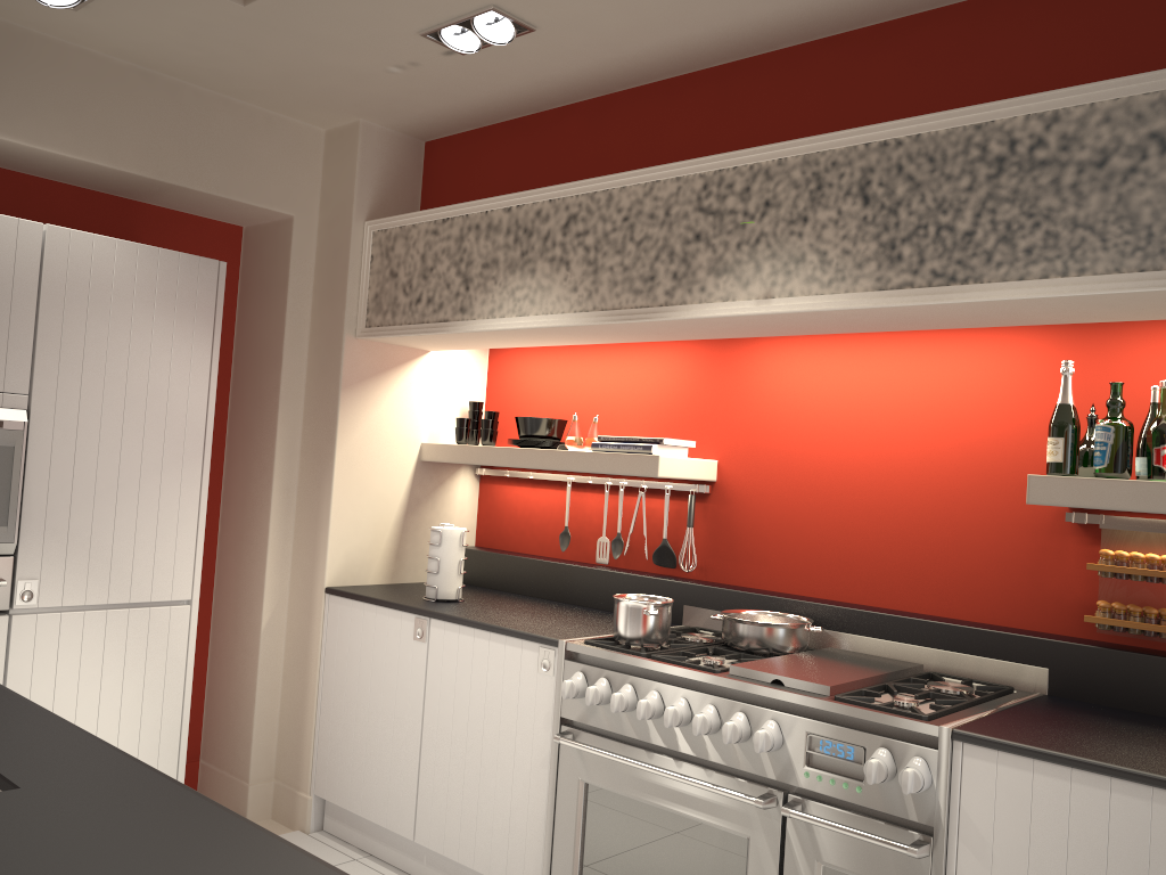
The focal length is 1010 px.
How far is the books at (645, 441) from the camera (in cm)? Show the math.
Edges: (594, 440), (695, 442)
True size ≈ 39.8 cm
Size in the image = √((695 − 594)² + (442 − 440)²) = 101 px
Distance from the camera = focal length × true size ÷ size in the image = 1010 × 39.8 ÷ 101 = 398.0 cm
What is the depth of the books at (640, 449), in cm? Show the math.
Edges: (591, 445), (688, 452)
True size ≈ 38.0 cm
Size in the image = √((688 − 591)² + (452 − 445)²) = 97 px
Distance from the camera = focal length × true size ÷ size in the image = 1010 × 38.0 ÷ 97 = 395.7 cm
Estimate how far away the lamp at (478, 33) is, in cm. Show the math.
Edges: (422, 35), (535, 28)
True size ≈ 37.4 cm
Size in the image = √((535 − 422)² + (35 − 28)²) = 113 px
Distance from the camera = focal length × true size ÷ size in the image = 1010 × 37.4 ÷ 113 = 334.3 cm
